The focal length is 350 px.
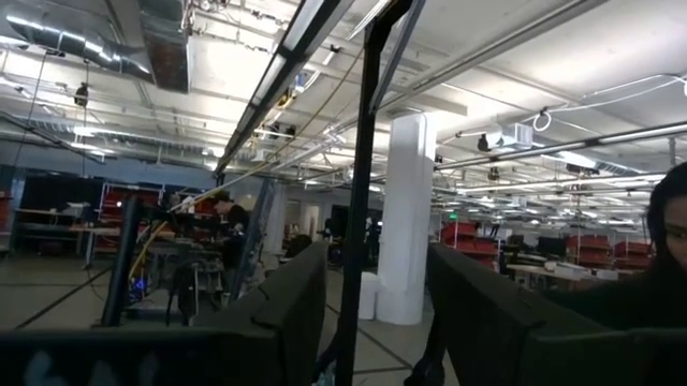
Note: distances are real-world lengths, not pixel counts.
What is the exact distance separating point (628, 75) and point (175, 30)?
13.763ft

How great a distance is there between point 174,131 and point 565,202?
645.0cm

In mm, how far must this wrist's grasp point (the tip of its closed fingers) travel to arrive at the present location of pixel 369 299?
4529

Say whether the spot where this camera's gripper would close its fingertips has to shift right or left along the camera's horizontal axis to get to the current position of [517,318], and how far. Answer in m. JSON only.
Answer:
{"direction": "right", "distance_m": 0.020}

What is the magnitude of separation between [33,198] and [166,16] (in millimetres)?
4307

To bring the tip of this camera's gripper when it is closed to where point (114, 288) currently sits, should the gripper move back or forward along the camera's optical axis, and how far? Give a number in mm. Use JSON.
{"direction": "forward", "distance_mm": 944}

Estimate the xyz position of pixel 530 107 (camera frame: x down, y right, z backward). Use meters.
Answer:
(-1.103, 2.289, -4.298)

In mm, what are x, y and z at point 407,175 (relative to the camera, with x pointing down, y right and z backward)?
(-263, 758, -4367)

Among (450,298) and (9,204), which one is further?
(9,204)

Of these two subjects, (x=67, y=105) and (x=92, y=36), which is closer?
(x=92, y=36)

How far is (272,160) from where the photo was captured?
5.62 m

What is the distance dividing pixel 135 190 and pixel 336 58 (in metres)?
3.93

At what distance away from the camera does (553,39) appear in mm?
2952

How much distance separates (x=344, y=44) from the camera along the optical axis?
11.123 feet

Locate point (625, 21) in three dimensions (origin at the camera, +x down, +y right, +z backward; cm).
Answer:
(-134.2, 214.1, -264.6)

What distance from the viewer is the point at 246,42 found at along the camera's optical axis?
338.6 centimetres

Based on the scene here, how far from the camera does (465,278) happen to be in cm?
7.9

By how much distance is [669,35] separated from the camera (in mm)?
2730

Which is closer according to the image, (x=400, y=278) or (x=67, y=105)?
(x=400, y=278)

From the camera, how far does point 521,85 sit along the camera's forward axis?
3.80m

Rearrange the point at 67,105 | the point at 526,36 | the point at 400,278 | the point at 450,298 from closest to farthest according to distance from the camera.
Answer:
the point at 450,298 < the point at 526,36 < the point at 400,278 < the point at 67,105

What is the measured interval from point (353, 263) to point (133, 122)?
597.3 centimetres

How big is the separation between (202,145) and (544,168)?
560.8 centimetres

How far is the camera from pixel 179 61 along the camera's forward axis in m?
3.42

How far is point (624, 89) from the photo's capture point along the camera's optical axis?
3559 mm

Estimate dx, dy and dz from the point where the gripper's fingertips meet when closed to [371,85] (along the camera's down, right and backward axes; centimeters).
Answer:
(-29.8, 5.3, -76.2)

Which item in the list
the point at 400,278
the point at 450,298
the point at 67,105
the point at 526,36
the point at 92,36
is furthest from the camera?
the point at 67,105
